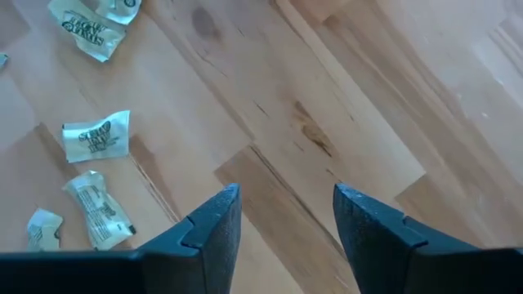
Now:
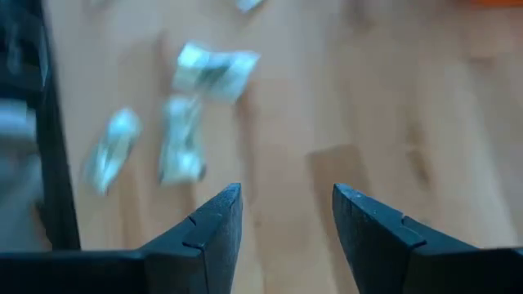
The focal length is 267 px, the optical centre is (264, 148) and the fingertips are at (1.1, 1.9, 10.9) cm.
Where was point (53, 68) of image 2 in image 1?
out of view
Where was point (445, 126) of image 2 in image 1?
[322, 92]
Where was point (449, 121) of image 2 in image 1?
[324, 87]
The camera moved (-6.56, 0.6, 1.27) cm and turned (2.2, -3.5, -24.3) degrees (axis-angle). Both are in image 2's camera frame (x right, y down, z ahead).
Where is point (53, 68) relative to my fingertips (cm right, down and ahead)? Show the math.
Match in image 1: out of view, so can't triangulate
Depth by eye: about 22.0 cm
Right of the camera: about -17.7 cm
Down from the camera: about -6.7 cm
From the fingertips = (right, down, depth) - fingertips = (-17.7, -6.7, 22.0) - (1.1, 1.9, 10.9) = (-18.8, -8.6, 11.1) cm
Between the fingers? no
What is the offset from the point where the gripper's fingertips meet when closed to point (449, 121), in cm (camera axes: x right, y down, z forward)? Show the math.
Match in image 1: (324, 87)
Lens distortion: small
Without the rotation = (324, 87) rotated by (-2.2, 3.5, 24.3) degrees = (359, 130)
Parallax in x = 359 - 449 = -90 px
Pixels from centre = 359 - 264 = 95 px
Depth = (focal length * move right - pixels from centre * move ahead) / parallax = (267 * (-6.56) - 95 * 1.27) / (-90) = (-1751.52 - 120.65) / (-90) = -1872.17 / (-90) = 20.8 cm
Right of the camera: about 14.6 cm
Down from the camera: about -2.1 cm
From the fingertips = (right, down, depth) - fingertips = (14.6, -2.1, 20.8) - (1.1, 1.9, 10.9) = (13.5, -4.0, 9.9) cm
Between the fingers? no
